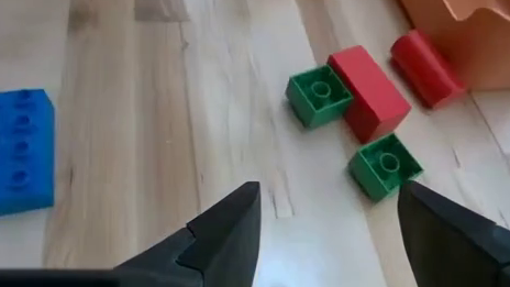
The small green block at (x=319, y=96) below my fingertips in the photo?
no
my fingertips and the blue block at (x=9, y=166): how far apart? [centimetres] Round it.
16
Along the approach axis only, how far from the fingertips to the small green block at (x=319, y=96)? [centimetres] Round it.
14
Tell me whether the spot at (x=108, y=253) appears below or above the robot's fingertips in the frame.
below
